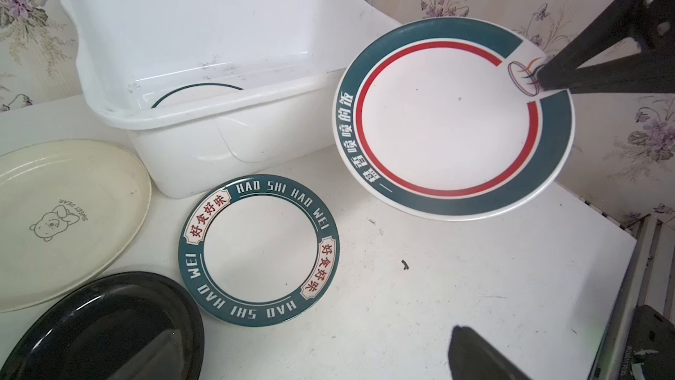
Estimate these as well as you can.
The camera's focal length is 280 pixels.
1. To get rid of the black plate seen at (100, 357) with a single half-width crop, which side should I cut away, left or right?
left
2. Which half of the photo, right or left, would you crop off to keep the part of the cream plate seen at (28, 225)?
right
